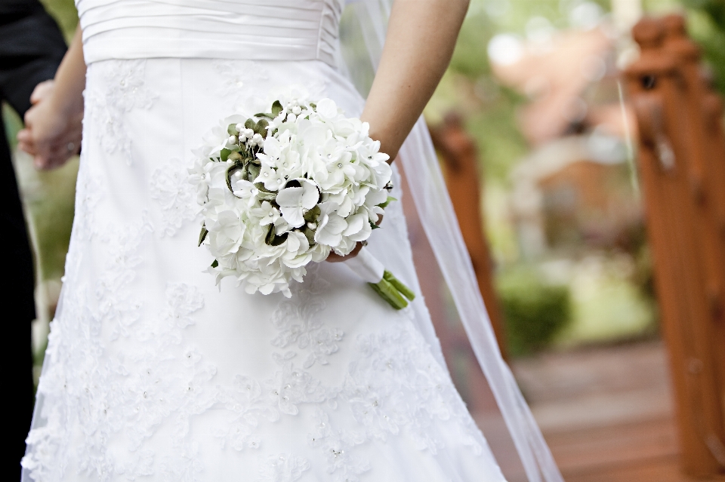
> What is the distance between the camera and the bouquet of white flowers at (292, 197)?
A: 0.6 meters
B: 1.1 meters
B
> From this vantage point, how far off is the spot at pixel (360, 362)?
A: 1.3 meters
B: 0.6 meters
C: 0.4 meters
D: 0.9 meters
A
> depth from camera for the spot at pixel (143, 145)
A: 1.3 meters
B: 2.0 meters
A
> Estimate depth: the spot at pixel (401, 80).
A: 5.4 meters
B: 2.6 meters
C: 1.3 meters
C
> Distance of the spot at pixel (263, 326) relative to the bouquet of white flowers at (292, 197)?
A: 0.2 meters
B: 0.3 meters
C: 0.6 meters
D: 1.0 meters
A
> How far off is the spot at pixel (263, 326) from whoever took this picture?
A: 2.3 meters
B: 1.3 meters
B
